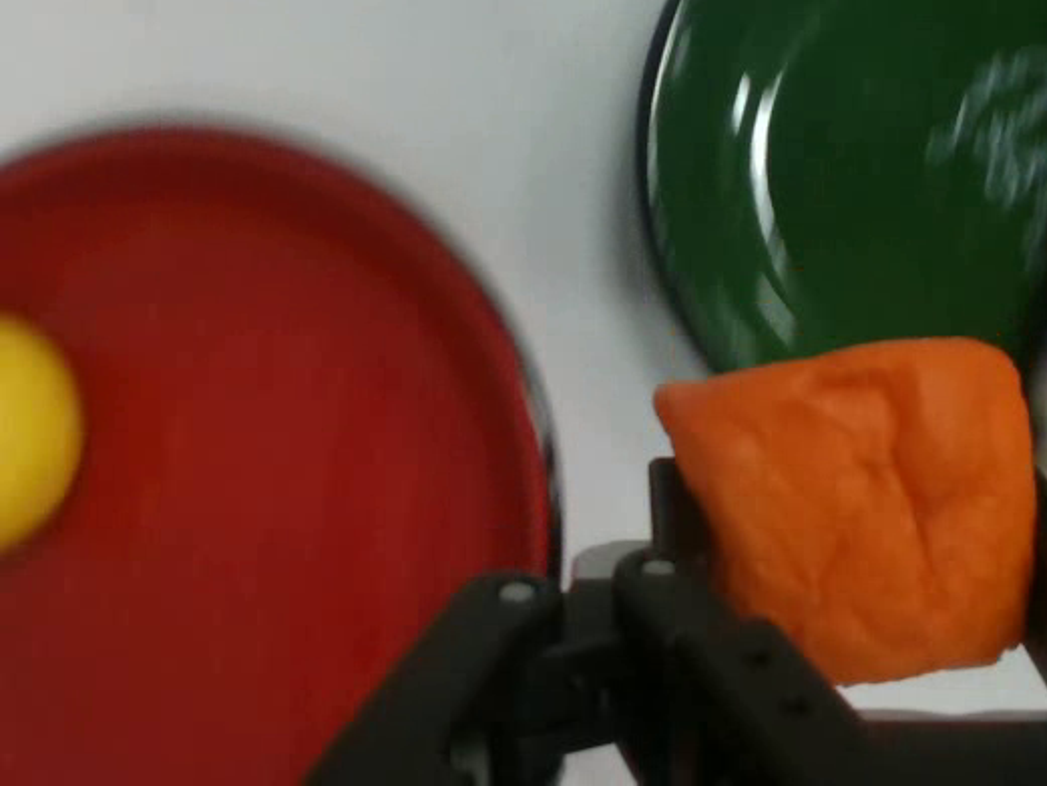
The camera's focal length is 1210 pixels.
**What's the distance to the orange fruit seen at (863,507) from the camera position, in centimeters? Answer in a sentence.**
The estimated depth of the orange fruit seen at (863,507) from the camera is 15.2 cm.

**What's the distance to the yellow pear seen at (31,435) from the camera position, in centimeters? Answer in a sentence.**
The estimated depth of the yellow pear seen at (31,435) from the camera is 34.1 cm.

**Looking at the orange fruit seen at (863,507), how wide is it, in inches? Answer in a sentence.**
The estimated width of the orange fruit seen at (863,507) is 1.7 in.

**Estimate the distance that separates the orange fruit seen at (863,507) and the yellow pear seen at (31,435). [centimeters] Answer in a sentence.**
A string stretched from the orange fruit seen at (863,507) to the yellow pear seen at (31,435) would measure 27.4 cm.

